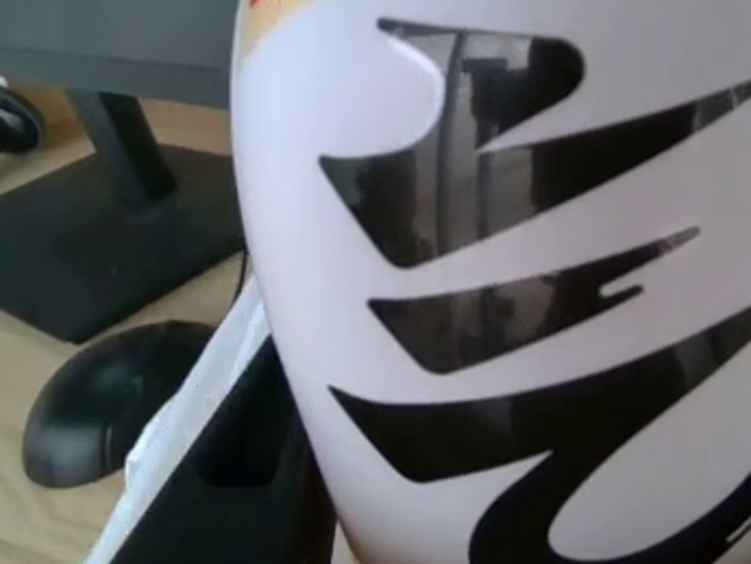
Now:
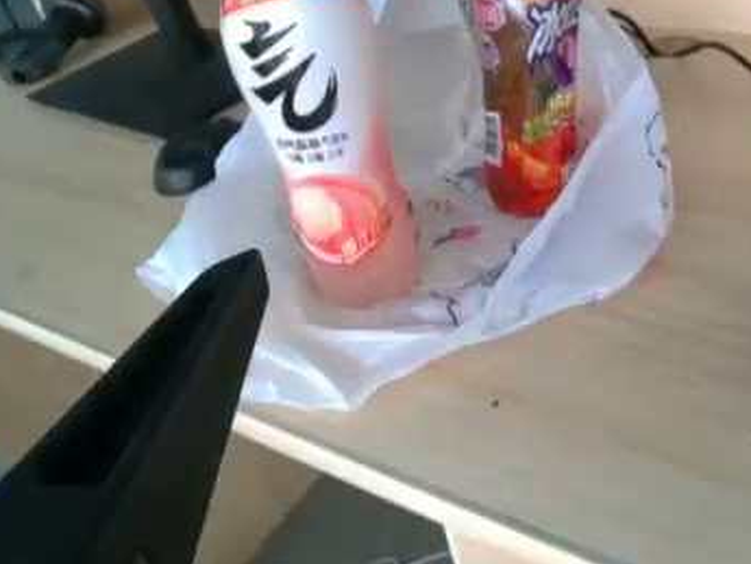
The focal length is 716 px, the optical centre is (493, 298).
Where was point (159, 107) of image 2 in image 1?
[77, 279]
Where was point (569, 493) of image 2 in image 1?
out of view
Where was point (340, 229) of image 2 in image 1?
out of view
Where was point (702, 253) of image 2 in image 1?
out of view
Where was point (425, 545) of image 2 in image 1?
out of view
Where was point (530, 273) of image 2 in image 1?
out of view
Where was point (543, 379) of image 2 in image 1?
out of view
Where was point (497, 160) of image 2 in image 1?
out of view
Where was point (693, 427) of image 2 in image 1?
out of view
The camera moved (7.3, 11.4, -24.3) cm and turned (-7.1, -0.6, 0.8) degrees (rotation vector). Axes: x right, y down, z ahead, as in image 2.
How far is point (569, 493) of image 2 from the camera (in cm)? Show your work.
In image 1: out of view, so can't triangulate
Depth by eye ≈ 29.6 cm
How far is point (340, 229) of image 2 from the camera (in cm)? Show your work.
In image 1: out of view, so can't triangulate
Depth by eye ≈ 34.8 cm
